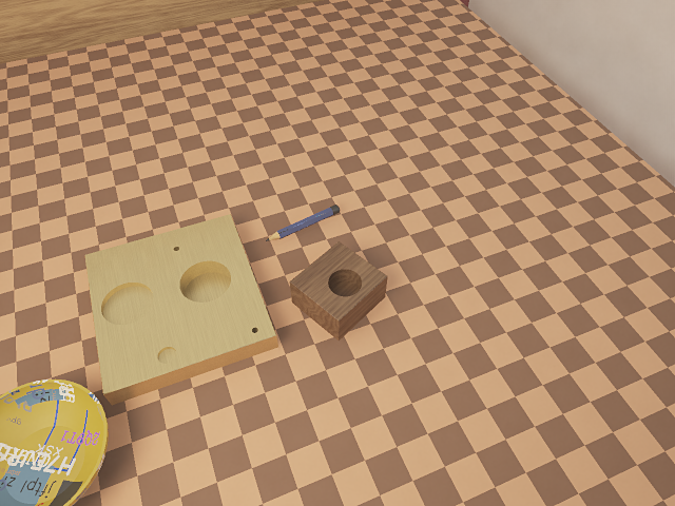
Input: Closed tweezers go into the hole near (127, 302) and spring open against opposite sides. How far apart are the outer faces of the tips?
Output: around 5 centimeters
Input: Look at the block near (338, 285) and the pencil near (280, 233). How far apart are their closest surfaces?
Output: around 6 centimeters
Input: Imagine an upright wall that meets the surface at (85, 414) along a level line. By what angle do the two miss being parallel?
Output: around 47 degrees
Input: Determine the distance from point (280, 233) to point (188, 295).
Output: around 11 centimeters
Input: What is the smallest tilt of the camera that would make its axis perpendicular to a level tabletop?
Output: around 39 degrees
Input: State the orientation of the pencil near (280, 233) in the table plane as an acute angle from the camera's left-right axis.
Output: around 32 degrees
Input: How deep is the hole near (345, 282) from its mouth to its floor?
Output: around 2 centimeters
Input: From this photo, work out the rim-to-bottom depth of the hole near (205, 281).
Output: around 2 centimeters
